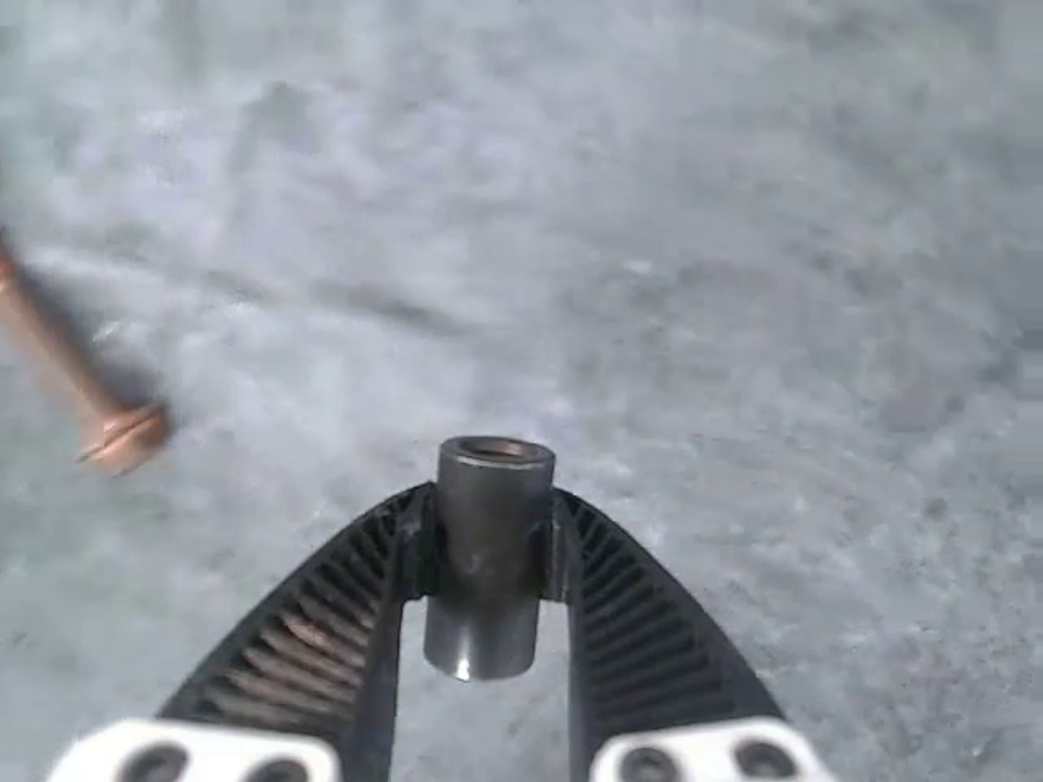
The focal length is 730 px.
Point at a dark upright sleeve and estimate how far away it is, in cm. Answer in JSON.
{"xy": [484, 562], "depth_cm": 11.7}
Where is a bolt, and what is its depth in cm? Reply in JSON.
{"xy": [67, 372], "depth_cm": 17.4}
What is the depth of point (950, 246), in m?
0.16
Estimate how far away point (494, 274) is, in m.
0.16
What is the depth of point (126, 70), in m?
0.15
